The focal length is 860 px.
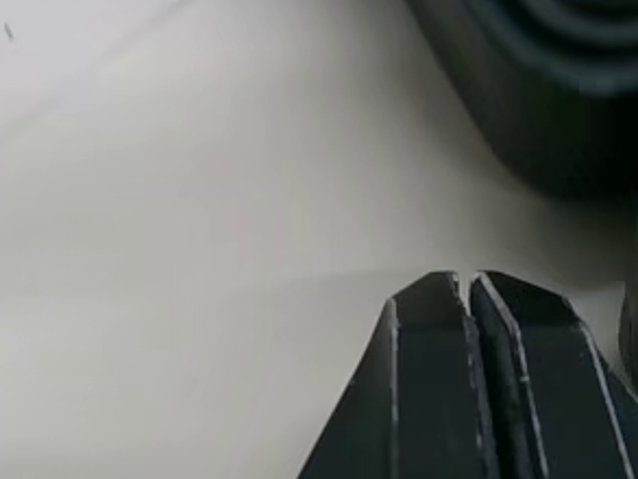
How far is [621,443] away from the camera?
0.06 meters

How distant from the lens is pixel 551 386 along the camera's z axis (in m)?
0.07

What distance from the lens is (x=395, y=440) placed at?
0.06 m

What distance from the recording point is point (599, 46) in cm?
11.2

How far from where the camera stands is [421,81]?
14.5 centimetres

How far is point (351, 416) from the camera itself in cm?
6.7

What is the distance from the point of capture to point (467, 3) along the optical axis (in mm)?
122
